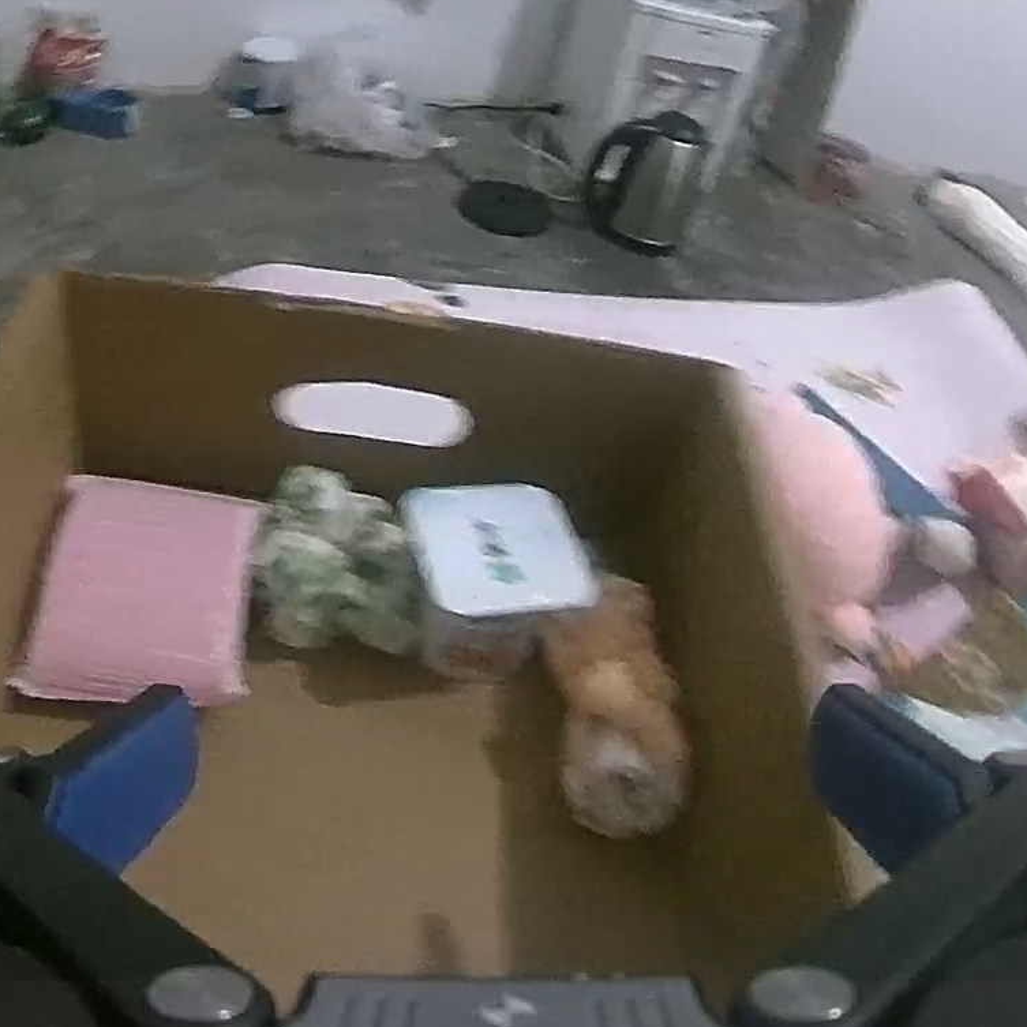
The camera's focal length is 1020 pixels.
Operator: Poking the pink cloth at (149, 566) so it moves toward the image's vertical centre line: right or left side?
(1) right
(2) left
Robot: 2
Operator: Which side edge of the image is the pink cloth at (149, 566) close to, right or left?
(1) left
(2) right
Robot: 1
